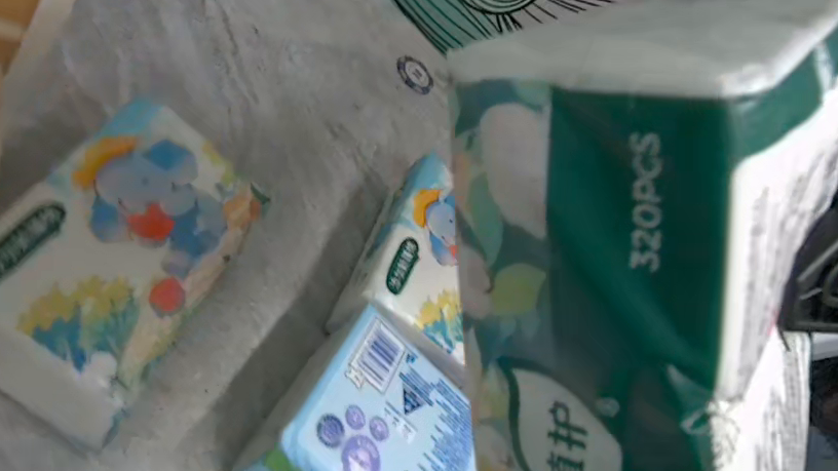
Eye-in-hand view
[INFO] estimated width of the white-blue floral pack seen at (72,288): 8.7 cm
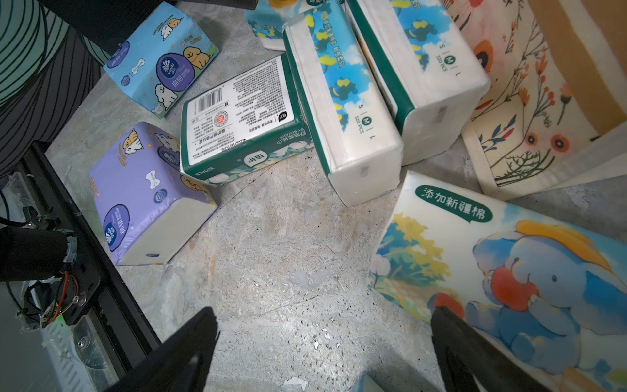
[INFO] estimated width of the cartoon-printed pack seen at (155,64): 12.9 cm
